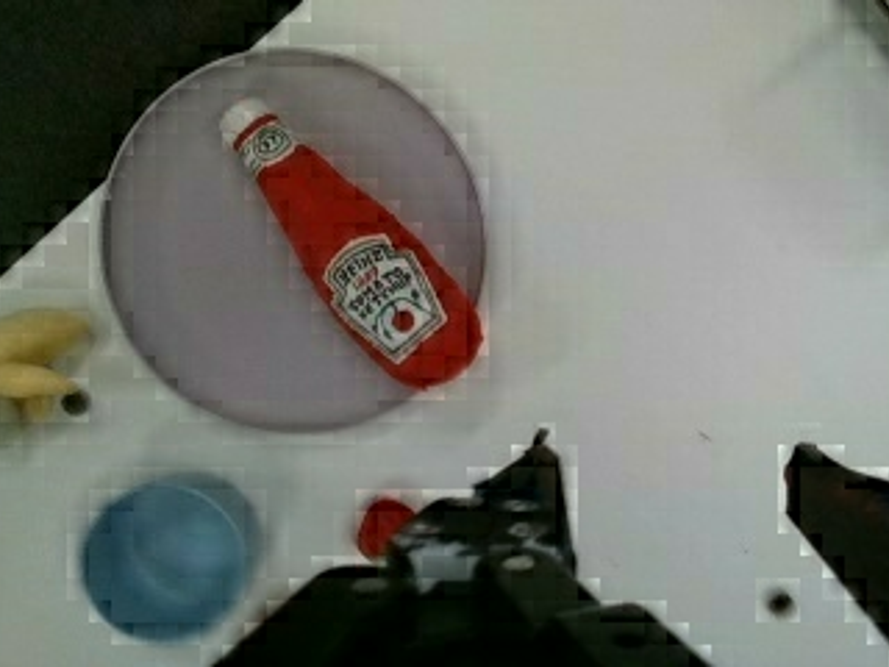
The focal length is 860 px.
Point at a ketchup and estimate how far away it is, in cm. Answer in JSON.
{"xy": [351, 268], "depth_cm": 53.2}
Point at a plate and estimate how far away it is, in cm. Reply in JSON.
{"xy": [176, 320], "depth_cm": 57.4}
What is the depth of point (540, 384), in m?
0.585
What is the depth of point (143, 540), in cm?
57.6
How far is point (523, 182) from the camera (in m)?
0.584
